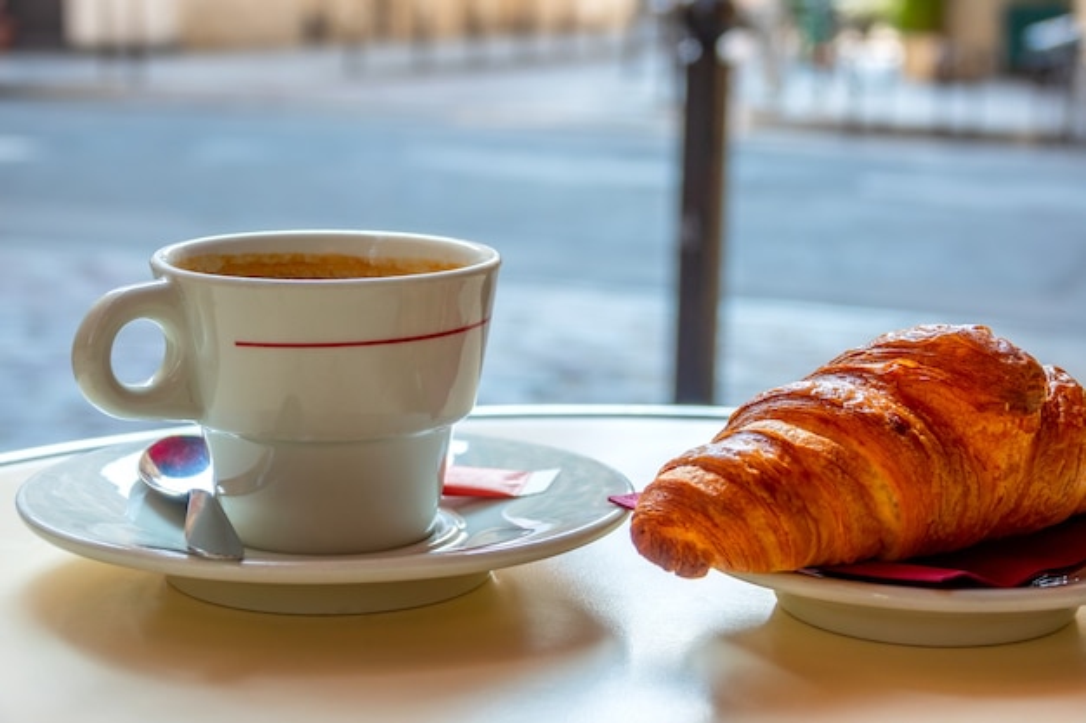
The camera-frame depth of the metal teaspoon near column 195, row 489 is 64.4 cm.
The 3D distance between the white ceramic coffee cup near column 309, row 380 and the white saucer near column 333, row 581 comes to 5.0 cm.
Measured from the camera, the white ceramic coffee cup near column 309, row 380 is 62.1 cm away.
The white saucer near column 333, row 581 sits 60.3 cm from the camera.
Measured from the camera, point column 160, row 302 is 62.8 cm away.
